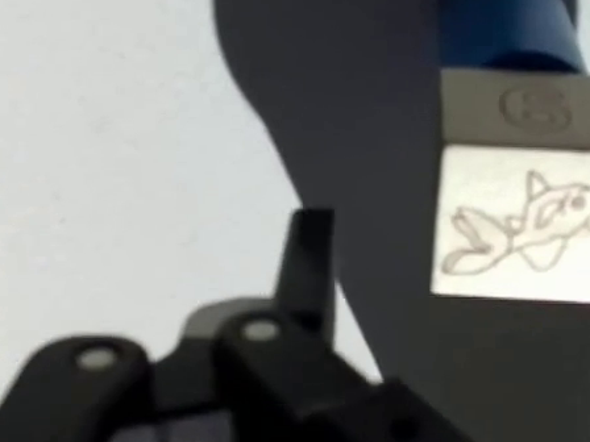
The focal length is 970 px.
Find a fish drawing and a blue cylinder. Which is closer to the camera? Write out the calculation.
Fish drawing: at (532, 236), depth ≈ 15.9 cm
Blue cylinder: at (503, 25), depth ≈ 18.9 cm
Compare the depths: 15.9 < 18.9
Closer to the camera: fish drawing
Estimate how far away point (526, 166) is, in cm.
15.3
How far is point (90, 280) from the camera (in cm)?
27.8
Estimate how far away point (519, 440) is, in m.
0.304
